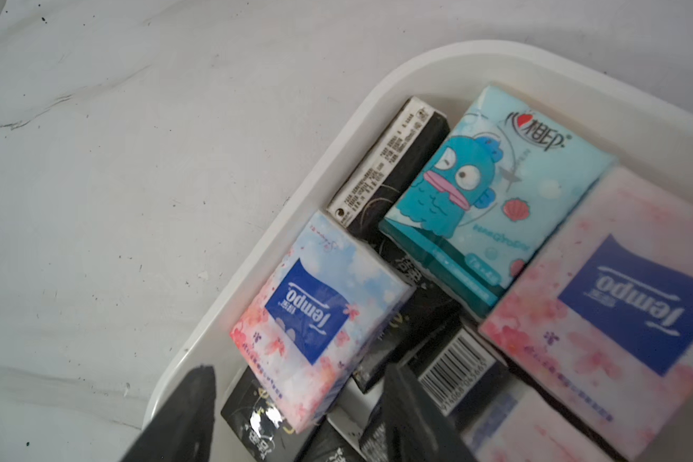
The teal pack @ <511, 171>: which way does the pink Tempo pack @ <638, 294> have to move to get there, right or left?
left
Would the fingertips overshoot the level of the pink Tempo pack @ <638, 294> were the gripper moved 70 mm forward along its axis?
yes
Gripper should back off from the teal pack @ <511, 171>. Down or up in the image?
down
